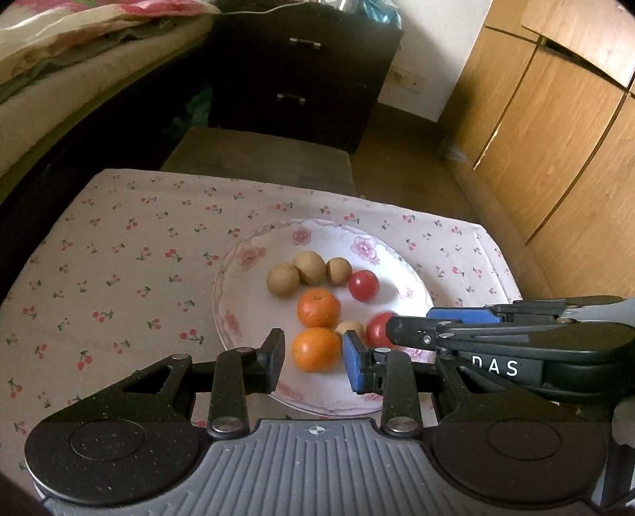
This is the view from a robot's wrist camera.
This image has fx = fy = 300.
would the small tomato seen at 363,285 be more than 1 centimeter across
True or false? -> true
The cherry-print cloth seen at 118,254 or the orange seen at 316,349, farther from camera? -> cherry-print cloth
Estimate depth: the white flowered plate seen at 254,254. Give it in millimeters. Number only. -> 251
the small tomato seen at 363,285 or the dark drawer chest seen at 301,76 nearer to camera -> small tomato
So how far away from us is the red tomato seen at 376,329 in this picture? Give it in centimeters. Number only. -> 22.1
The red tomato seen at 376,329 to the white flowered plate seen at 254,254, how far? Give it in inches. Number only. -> 4.7
